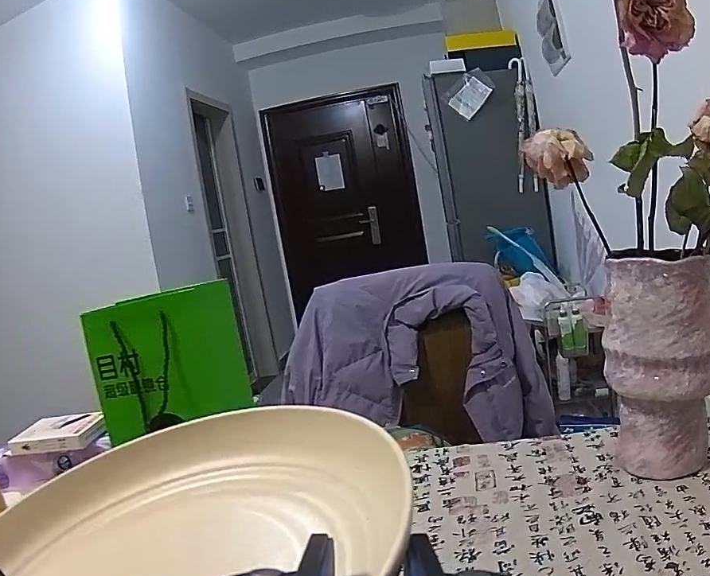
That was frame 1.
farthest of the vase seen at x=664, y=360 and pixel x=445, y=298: Pixel x=445, y=298.
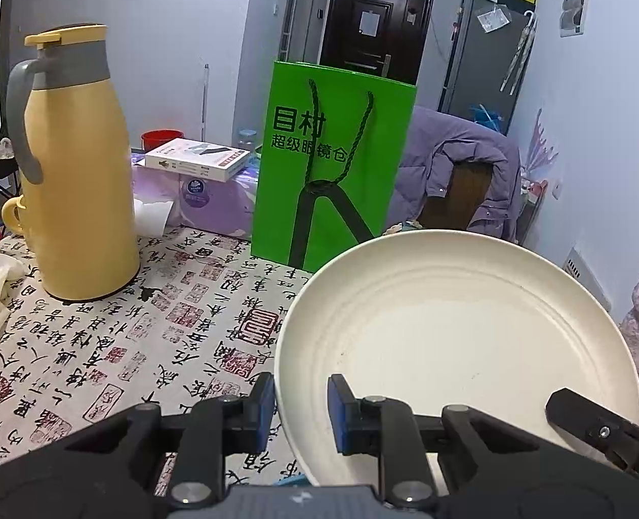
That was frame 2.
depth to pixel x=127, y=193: 0.40 m.
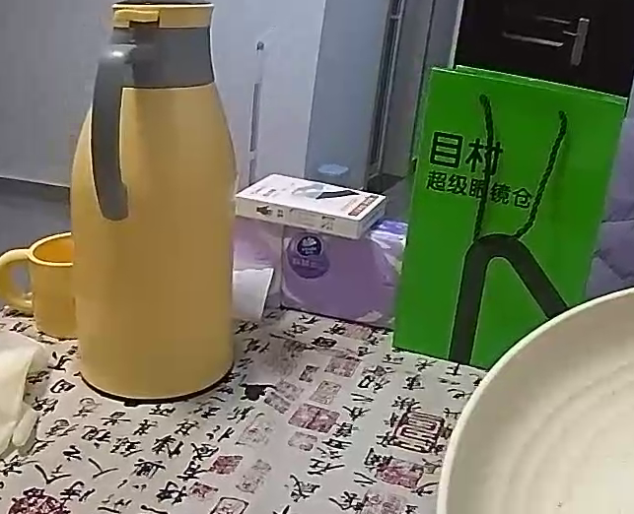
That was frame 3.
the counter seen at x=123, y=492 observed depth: 0.49 m.
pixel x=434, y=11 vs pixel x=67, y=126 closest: Pixel x=67, y=126.
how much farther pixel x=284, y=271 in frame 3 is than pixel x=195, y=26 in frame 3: 0.22 m.
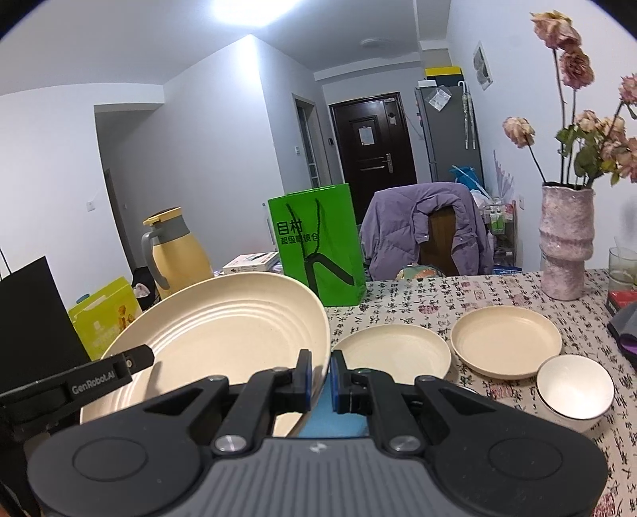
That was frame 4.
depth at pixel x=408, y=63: 3.48 m.
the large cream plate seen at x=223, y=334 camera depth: 0.21 m.
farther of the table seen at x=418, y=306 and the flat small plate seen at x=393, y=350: The table.
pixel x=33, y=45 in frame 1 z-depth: 2.86 m.
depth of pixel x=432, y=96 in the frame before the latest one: 0.66 m.
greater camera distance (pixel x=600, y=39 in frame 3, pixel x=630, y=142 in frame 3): Pixel x=600, y=39 in frame 3.
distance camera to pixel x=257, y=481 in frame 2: 0.26 m.
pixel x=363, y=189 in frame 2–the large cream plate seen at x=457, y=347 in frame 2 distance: 0.30 m.
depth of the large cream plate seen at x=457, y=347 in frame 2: 0.19 m.
